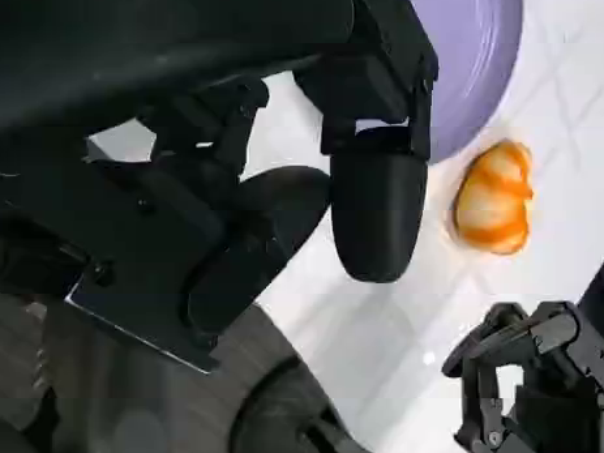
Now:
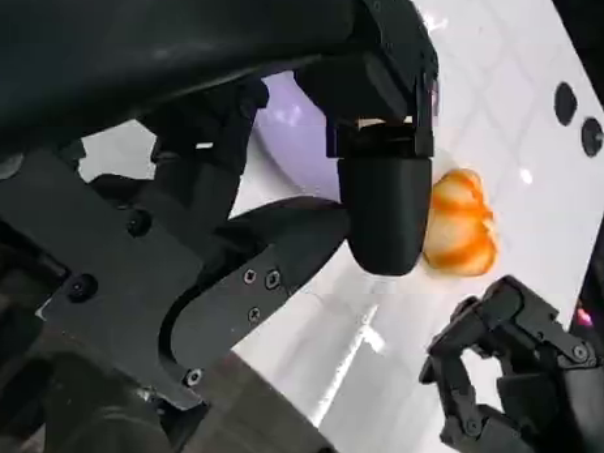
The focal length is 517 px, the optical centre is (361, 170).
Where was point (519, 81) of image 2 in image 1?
[597, 56]
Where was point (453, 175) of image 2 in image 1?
[504, 148]
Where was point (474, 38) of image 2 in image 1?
[565, 0]
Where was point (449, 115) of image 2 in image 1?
[519, 79]
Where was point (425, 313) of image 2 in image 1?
[442, 281]
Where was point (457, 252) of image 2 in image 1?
[491, 230]
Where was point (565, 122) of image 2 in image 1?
out of view
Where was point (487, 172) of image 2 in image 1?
[537, 150]
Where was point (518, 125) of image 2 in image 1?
[582, 104]
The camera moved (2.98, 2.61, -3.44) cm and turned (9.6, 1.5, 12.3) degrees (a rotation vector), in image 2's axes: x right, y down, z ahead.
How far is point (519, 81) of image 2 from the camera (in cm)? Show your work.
In image 1: (597, 56)
Lens distortion: small
With the camera's turn undone = (597, 56) rotated by (-9.6, -1.5, -12.3) degrees = (555, 101)
Shift in x = 555 - 519 = 36 px
Pixels from centre = 555 - 361 = 194 px
Depth = (focal length * move right - pixels from centre * move ahead) / shift = (517 * 2.98 - 194 * (-3.44)) / 36 = (1540.66 - (-667.36)) / 36 = 2208.02 / 36 = 61.3 cm
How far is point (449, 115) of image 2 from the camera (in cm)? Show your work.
In image 1: (519, 79)
Lens distortion: small
With the camera's turn undone = (519, 79) rotated by (-9.6, -1.5, -12.3) degrees = (488, 137)
Shift in x = 488 - 449 = 39 px
Pixels from centre = 488 - 361 = 127 px
Depth = (focal length * move right - pixels from centre * move ahead) / shift = (517 * 2.98 - 127 * (-3.44)) / 39 = (1540.66 - (-436.88)) / 39 = 1977.54 / 39 = 50.7 cm
